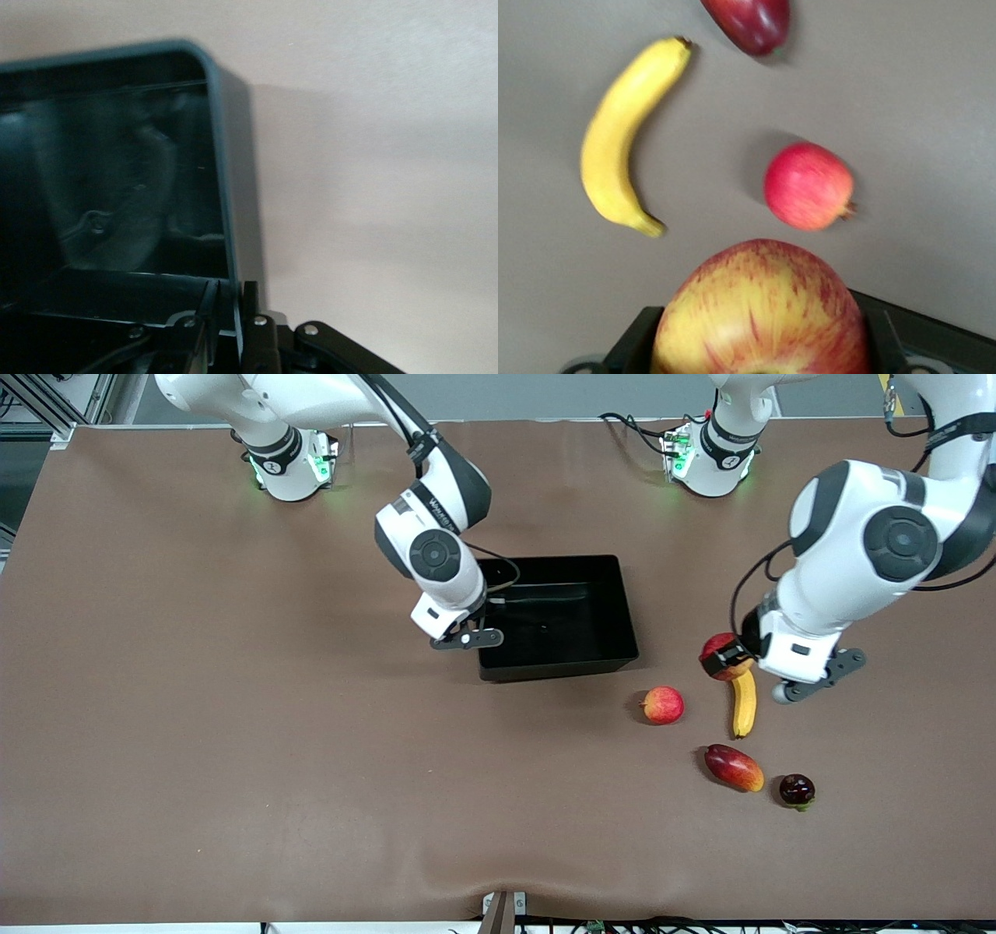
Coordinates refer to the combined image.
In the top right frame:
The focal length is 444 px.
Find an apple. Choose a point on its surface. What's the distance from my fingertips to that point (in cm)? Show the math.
Where the fingertips would meet: at (764, 340), depth ≈ 16.4 cm
Apple: at (759, 345), depth ≈ 12.1 cm
Forward = object depth − fingertip depth = 12.1 − 16.4 = -4.3 cm
Right of the fingertips ≈ 0.2 cm
Down from the fingertips ≈ -1.5 cm
Total distance = √(forward² + right² + down²) = √((-4.3)² + 0.2² + (-1.5)²) = 4.6 cm
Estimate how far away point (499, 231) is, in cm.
44.7
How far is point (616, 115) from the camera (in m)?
0.390
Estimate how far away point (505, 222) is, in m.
0.446
